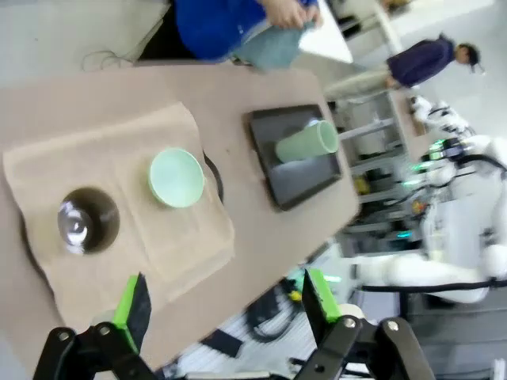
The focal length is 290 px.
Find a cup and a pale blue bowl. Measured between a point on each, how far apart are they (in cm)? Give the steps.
Cup: at (318, 140), depth ~ 68.3 cm
Pale blue bowl: at (177, 176), depth ~ 53.6 cm
Gap across the image ~ 32.3 cm
Depth gap = 68.3 - 53.6 = 14.7 cm
Distance = sqrt(gap across the image**2 + depth gap**2) = sqrt(32.3**2 + 14.7**2) = 35.5 cm
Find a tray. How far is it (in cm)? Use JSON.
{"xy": [295, 181], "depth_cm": 84.3}
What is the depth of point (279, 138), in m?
0.83
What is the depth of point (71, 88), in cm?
45.4
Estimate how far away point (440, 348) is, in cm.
263.0
